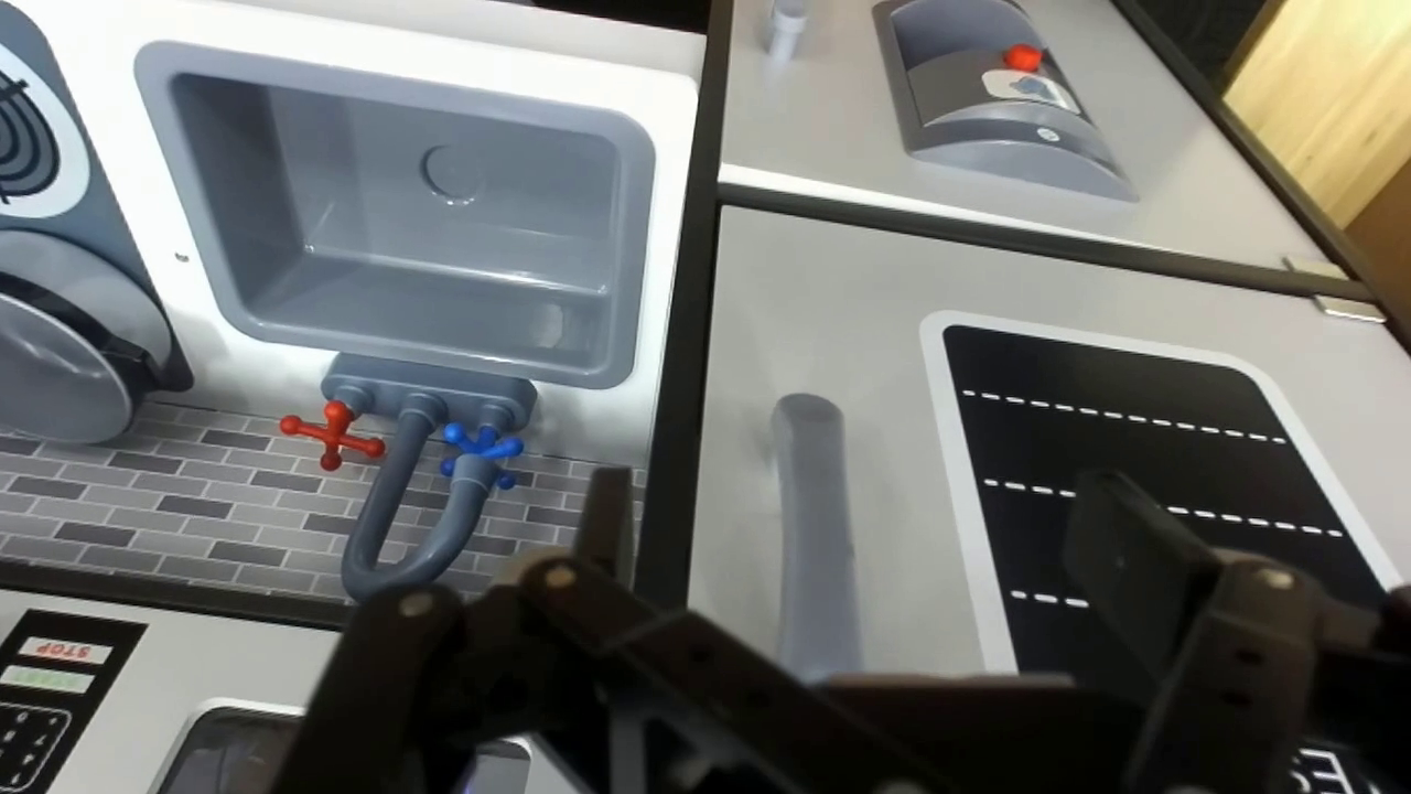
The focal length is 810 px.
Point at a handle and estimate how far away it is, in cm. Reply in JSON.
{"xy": [816, 540], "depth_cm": 18.6}
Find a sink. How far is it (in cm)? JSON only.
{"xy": [419, 243], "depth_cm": 53.8}
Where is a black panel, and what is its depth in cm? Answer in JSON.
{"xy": [1169, 455], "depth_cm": 25.7}
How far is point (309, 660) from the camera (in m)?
0.333
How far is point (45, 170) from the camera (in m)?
0.436
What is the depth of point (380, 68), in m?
0.379
